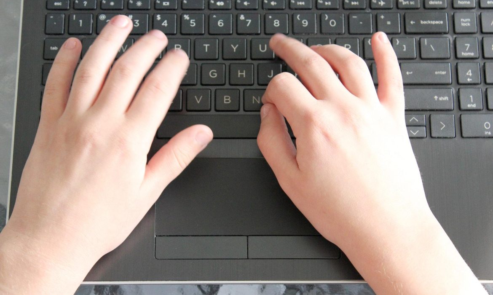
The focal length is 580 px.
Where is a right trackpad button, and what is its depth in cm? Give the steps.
Position in the image: (291, 248)
Endpoints: (248, 246), (339, 249)
Size in pixels = √((339 − 248)² + (249 − 246)²) = 91 px
Real size ≈ 6.0 cm
Distance from the camera = focal length × real size / size in pixels = 580 × 6.0 / 91 = 38.2 cm
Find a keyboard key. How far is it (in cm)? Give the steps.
Position in the image: (215, 124)
Endpoints: (161, 124), (260, 126)
Size in pixels = √((260 − 161)² + (126 − 124)²) = 99 px
Real size ≈ 6.5 cm
Distance from the camera = focal length × real size / size in pixels = 580 × 6.5 / 99 = 38.1 cm
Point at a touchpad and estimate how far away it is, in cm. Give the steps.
Position in the image: (228, 202)
Endpoints: (159, 197), (300, 213)
Size in pixels = √((300 − 159)² + (213 − 197)²) = 142 px
Real size ≈ 9.2 cm
Distance from the camera = focal length × real size / size in pixels = 580 × 9.2 / 142 = 37.6 cm
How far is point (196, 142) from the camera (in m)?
0.361
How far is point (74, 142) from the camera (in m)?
0.350
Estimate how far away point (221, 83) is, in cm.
38.4
